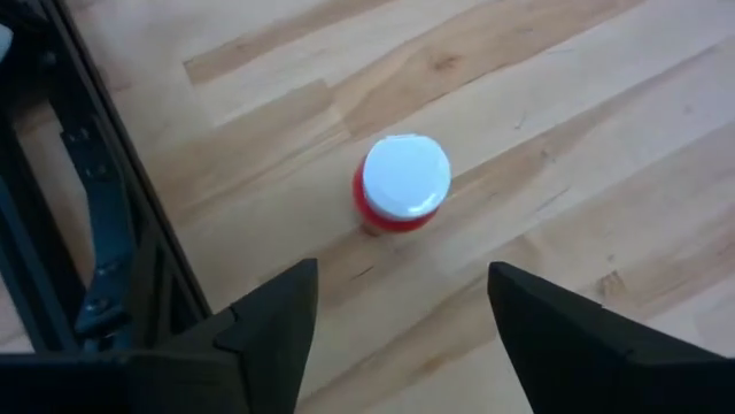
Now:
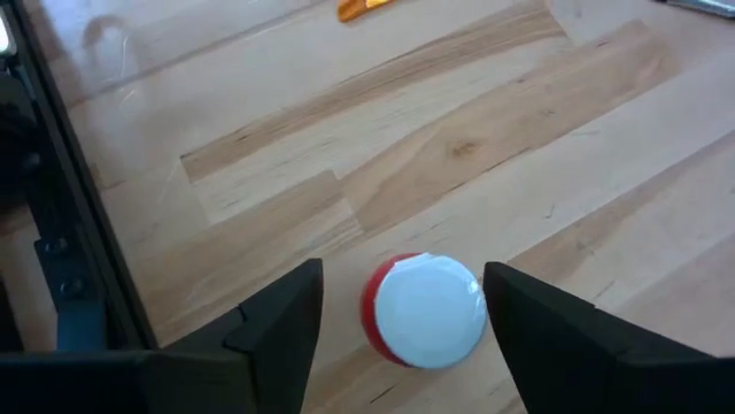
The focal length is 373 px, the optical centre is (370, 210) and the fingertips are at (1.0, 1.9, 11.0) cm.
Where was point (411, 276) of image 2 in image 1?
[396, 145]
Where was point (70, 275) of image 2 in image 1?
[95, 161]
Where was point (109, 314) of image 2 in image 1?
[131, 198]
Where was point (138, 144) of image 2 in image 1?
[142, 49]
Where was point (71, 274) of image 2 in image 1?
[95, 160]
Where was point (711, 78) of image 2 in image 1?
out of view
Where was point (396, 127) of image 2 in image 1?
[383, 40]
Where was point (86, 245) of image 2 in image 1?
[106, 136]
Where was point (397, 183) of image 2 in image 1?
[383, 92]
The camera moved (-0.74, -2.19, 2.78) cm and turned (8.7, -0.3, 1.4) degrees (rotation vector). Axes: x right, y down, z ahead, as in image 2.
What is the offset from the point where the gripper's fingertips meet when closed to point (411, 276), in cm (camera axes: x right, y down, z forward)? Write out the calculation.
Match in image 1: (396, 145)
Lens distortion: small
Without the rotation = (396, 145) rotated by (-8.7, 0.3, -1.4) degrees = (397, 202)
Disparity in y = 202 - 276 = -74 px
Pixels from centre = 202 - 210 = -8 px
Depth = (focal length * move down - pixels from centre * move ahead) / disparity = (373 * (-2.19) - (-8) * 2.78) / (-74) = (-816.87 - (-22.24)) / (-74) = -794.63 / (-74) = 10.7 cm
Right of the camera = (x - centre x) * depth / focal length = (411 - 370) * 10.7 / 373 = 1.2 cm
Down from the camera = (y - centre y) * depth / focal length = (276 - 210) * 10.7 / 373 = 1.9 cm
Offset = (right, down, depth) - fingertips = (1.2, 1.9, 10.7) - (1.0, 1.9, 11.0) = (0.2, 0.0, -0.3) cm
Between the fingers? yes
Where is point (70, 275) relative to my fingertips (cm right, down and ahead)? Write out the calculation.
Match in image 1: (95, 161)
Lens distortion: small
Without the rotation = (95, 161) rotated by (-8.7, 0.3, -1.4) degrees = (99, 225)
Disparity in y = 225 - 275 = -50 px
Pixels from centre = 225 - 210 = 15 px
Depth = (focal length * move down - pixels from centre * move ahead) / disparity = (373 * (-2.19) - 15 * 2.78) / (-50) = (-816.87 - 41.7) / (-50) = -858.57 / (-50) = 17.2 cm
Right of the camera: about -14.0 cm
Down from the camera: about 3.0 cm
Offset = (right, down, depth) - fingertips = (-14.0, 3.0, 17.2) - (1.0, 1.9, 11.0) = (-15.0, 1.1, 6.2) cm
Between the fingers? no
